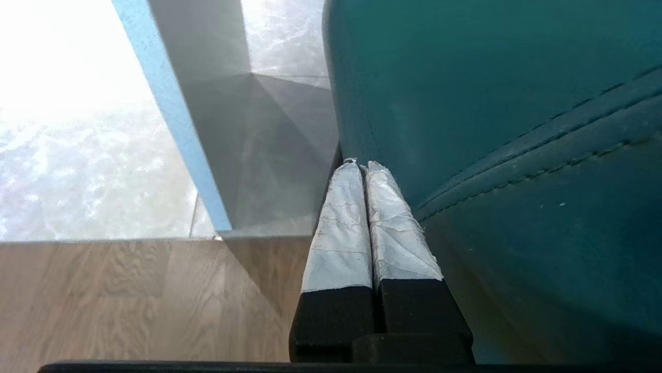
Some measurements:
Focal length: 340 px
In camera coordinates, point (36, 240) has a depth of 81.9 cm.
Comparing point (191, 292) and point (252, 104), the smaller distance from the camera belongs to point (191, 292).
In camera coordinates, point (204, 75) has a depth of 63.8 cm.
